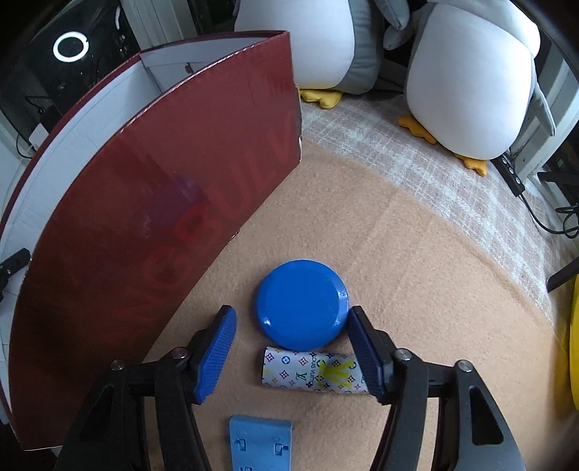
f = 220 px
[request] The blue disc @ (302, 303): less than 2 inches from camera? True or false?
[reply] False
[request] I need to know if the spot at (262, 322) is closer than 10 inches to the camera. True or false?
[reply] True
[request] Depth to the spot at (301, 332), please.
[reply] Somewhere near 4.3 inches.
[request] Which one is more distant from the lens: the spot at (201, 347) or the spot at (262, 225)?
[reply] I'd go with the spot at (262, 225).
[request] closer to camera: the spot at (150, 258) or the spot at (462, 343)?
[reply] The spot at (150, 258) is nearer the lens.
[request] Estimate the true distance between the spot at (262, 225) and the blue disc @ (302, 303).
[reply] It's about 2.4 inches.
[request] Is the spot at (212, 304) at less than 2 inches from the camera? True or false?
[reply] False
